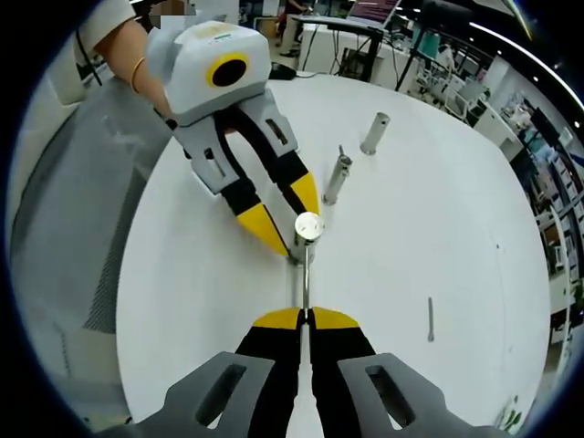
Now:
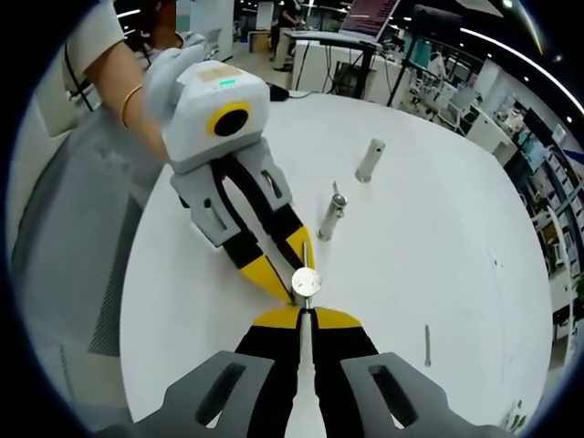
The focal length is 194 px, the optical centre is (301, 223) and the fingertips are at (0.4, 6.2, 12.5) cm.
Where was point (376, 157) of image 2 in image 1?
[382, 129]
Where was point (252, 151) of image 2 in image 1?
[256, 101]
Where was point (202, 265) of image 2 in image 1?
[203, 226]
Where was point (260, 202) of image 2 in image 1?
[265, 149]
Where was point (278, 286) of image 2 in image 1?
[277, 241]
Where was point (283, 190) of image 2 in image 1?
[288, 137]
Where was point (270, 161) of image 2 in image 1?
[275, 110]
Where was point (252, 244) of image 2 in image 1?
[250, 192]
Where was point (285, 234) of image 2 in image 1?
[289, 179]
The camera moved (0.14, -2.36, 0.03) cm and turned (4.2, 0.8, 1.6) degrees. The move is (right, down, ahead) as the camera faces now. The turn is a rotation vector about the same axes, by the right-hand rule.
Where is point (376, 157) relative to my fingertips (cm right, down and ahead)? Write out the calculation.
Same point in image 1: (382, 129)
Lens distortion: too large to triangulate
Estimated depth ≈ 22.7 cm
Right of the camera ≈ 9.7 cm
Down from the camera ≈ -8.5 cm
From the fingertips = (right, down, depth) - fingertips = (9.7, -8.5, 22.7) - (0.4, 6.2, 12.5) = (9.3, -14.7, 10.2) cm
Between the fingers? no
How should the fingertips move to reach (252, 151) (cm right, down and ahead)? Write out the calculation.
Same point in image 1: (256, 101)
Lens distortion: too large to triangulate
Estimated depth ≈ 14.6 cm
Right of the camera ≈ -4.0 cm
Down from the camera ≈ -5.9 cm
From the fingertips = (right, down, depth) - fingertips = (-4.0, -5.9, 14.6) - (0.4, 6.2, 12.5) = (-4.4, -12.1, 2.1) cm
Between the fingers? no
